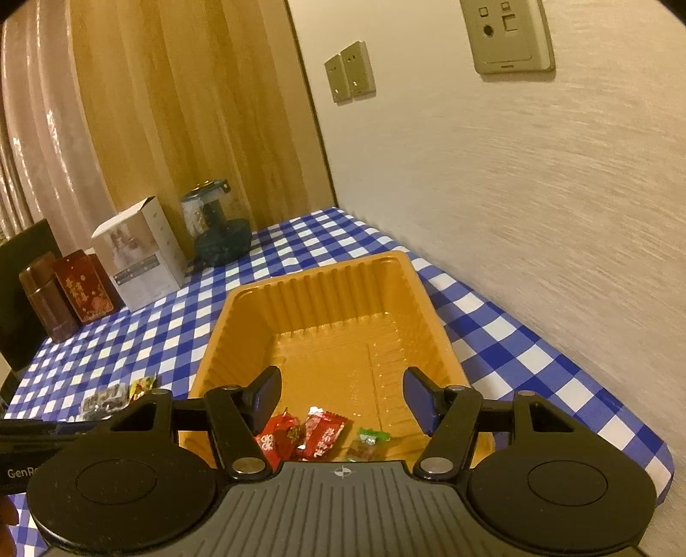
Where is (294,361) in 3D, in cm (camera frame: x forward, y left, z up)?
(34.4, 5.1, -7.1)

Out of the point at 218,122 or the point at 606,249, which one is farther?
the point at 218,122

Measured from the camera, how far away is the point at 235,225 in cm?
61.0

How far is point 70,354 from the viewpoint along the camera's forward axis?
0.479 m

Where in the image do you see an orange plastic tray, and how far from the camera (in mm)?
[223,330], 312 mm

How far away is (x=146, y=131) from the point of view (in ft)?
1.750

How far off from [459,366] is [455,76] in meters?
0.268

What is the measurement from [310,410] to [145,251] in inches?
18.58

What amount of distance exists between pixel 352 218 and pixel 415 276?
0.384 m

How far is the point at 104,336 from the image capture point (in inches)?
19.86

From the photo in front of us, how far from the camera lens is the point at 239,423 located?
0.074 m

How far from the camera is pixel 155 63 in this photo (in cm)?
46.5

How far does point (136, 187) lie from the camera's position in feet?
1.898

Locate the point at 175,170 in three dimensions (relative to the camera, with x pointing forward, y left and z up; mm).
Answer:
(600, 365, 278)

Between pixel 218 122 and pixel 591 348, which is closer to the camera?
pixel 591 348

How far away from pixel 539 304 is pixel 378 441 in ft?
0.654

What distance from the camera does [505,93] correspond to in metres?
0.204

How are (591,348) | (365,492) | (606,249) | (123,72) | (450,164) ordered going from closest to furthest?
(365,492) → (606,249) → (591,348) → (450,164) → (123,72)
